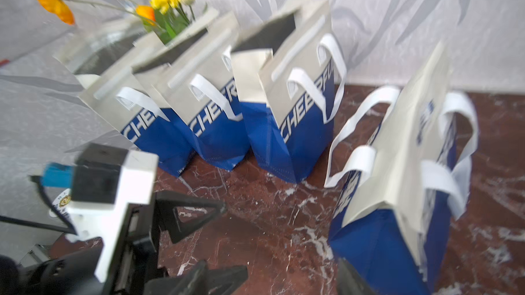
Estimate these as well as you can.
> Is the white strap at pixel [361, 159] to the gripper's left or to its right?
right
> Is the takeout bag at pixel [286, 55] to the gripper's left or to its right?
right
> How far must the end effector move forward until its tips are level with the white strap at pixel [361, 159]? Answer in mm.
103
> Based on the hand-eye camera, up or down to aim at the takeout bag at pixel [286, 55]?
up
